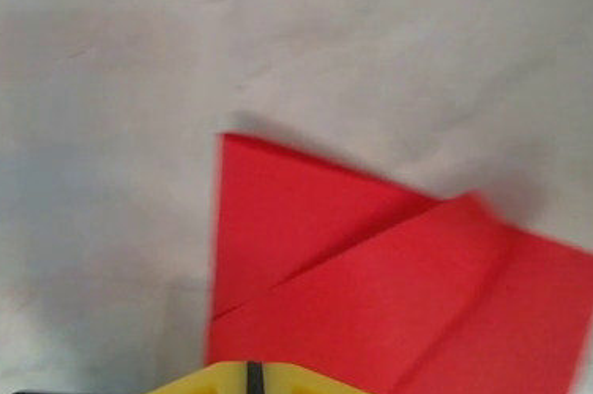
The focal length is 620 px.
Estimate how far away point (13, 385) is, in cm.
30.4
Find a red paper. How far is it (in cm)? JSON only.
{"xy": [402, 293], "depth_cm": 13.7}
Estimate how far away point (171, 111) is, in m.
0.185
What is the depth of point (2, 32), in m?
0.252
